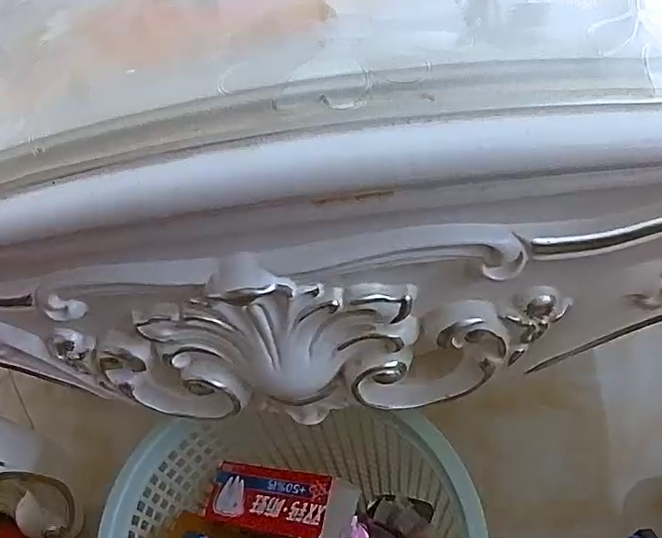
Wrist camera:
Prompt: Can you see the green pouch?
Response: Nope.

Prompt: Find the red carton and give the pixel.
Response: (271, 496)

